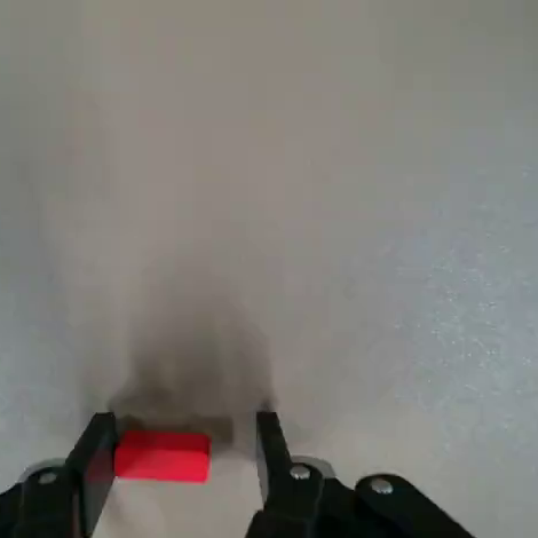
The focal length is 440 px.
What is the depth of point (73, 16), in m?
0.14
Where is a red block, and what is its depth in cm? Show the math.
Position in the image: (147, 455)
Opposite edges: (160, 479), (163, 431)
Size in the image = √((163 − 160)² + (479 − 431)²) = 48 px
Real size ≈ 1.5 cm
Distance = focal length × real size / size in the image = 440 × 1.5 / 48 = 13.8 cm
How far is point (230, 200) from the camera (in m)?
0.15
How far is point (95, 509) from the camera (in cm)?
12.3
